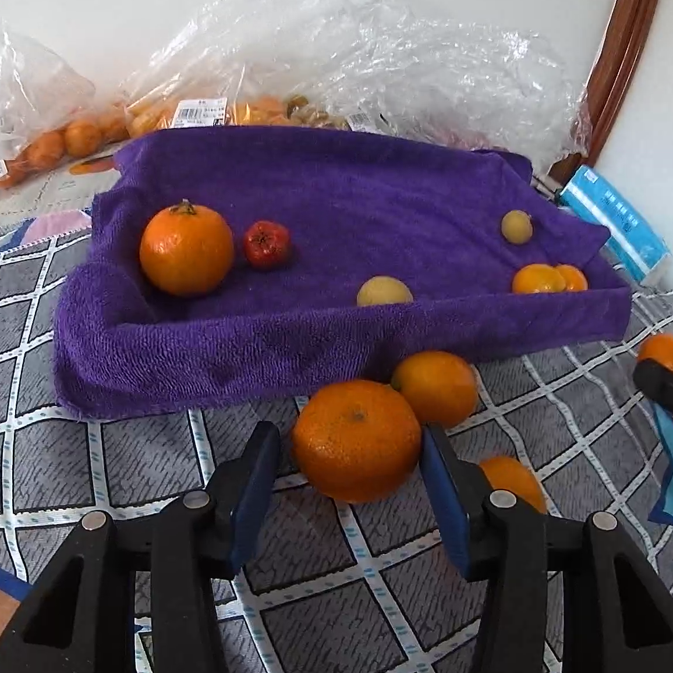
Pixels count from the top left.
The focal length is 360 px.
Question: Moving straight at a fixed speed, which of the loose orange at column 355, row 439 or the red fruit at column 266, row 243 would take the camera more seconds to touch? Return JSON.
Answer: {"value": "the red fruit"}

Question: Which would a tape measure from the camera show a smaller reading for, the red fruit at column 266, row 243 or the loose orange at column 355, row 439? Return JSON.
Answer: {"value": "the loose orange"}

